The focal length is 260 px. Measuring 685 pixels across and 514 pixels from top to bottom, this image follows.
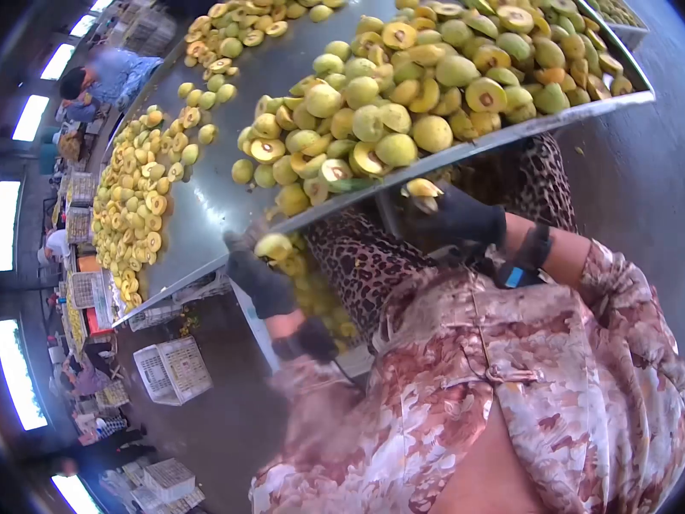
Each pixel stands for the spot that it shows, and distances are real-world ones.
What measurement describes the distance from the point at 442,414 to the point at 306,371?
0.822 ft

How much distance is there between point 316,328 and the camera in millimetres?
362

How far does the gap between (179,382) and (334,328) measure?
34.87 inches

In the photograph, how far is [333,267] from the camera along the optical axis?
527 millimetres

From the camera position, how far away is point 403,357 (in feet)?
0.705

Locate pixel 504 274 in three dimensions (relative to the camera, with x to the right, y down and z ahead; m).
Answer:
(0.214, 0.025, 0.303)

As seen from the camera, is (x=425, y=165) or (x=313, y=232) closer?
(x=425, y=165)

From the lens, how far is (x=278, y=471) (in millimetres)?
163

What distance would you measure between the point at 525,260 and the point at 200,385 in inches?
57.35

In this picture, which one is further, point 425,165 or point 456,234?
point 425,165

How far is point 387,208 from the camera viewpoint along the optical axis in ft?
1.929

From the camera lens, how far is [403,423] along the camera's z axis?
0.143 metres

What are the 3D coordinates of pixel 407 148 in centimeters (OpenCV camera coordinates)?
(9.8, -16.6, 36.9)

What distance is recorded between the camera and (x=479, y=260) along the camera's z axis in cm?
46.5

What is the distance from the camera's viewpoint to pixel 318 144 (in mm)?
433

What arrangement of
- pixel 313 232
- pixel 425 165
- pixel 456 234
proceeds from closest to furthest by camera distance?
pixel 456 234 < pixel 425 165 < pixel 313 232

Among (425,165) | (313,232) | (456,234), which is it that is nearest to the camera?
(456,234)

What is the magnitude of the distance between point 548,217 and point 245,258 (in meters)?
0.475

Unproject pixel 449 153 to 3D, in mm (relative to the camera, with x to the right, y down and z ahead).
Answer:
(164, -160, 361)

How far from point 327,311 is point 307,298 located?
8.3 cm

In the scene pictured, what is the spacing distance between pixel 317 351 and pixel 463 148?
375mm

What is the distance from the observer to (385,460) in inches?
5.02
